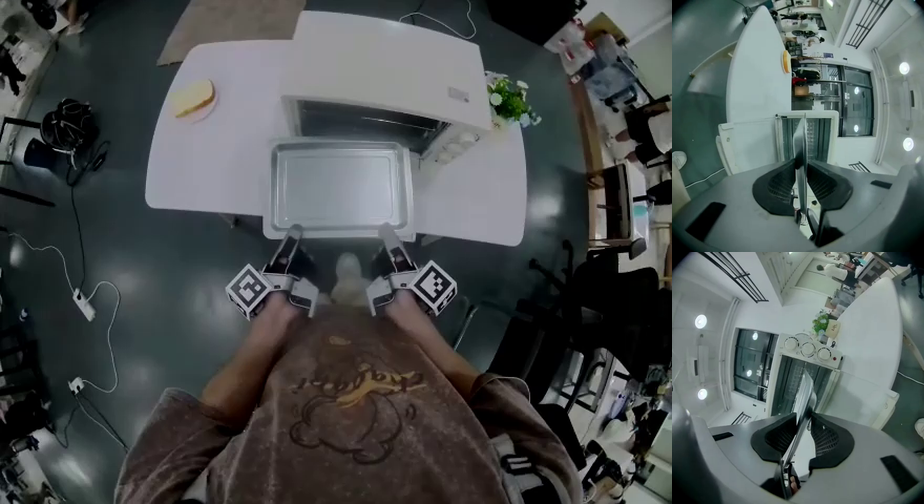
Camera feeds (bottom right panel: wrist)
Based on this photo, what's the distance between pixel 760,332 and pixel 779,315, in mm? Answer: Measured in 3D, the distance from pixel 760,332 to pixel 779,315 is 1135mm.
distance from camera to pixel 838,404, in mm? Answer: Pixel 838,404 sits 224mm from the camera.
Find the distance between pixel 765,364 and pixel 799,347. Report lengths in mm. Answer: A string stretched from pixel 765,364 to pixel 799,347 would measure 3436mm.
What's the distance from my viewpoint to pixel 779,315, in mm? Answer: Looking through the camera, pixel 779,315 is about 2395mm away.
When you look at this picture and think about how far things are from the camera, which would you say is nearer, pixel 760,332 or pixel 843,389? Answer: In the comparison between pixel 760,332 and pixel 843,389, the closer to the camera is pixel 843,389.
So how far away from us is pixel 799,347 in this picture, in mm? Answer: The distance between the lens and pixel 799,347 is 252mm.
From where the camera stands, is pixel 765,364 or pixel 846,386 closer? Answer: Of pixel 846,386 and pixel 765,364, the one nearer the lens is pixel 846,386.
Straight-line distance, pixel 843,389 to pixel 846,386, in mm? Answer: The distance from pixel 843,389 to pixel 846,386 is 13mm.
